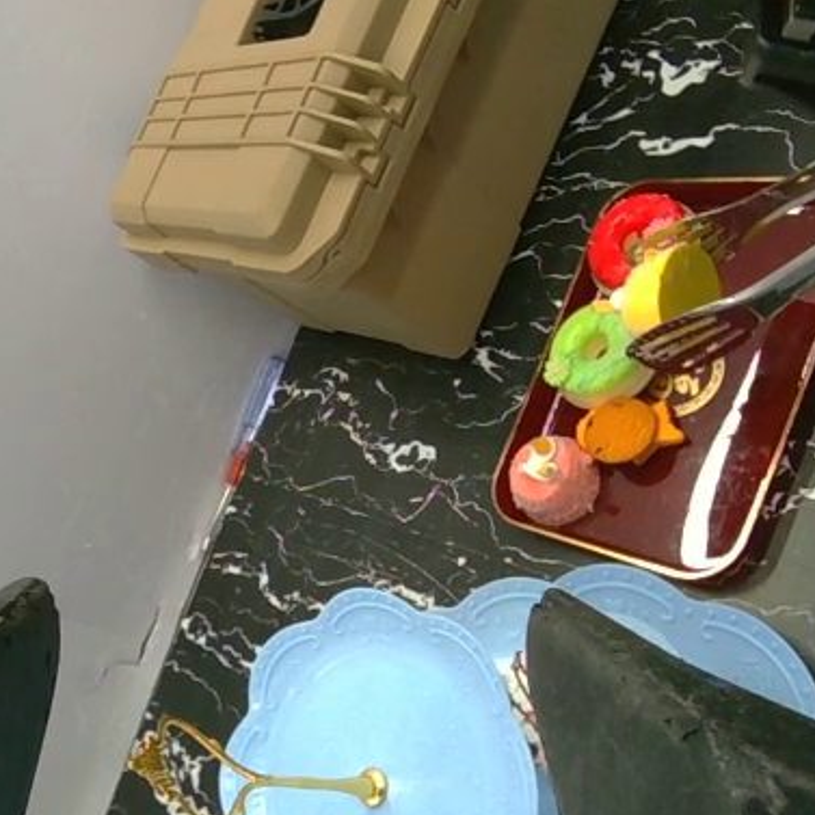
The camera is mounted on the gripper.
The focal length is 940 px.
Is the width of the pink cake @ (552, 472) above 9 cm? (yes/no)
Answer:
No.
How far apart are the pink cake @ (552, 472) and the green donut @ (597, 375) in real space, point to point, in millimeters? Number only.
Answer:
65
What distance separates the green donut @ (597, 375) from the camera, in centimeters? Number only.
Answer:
56
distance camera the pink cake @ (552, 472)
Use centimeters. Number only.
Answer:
56
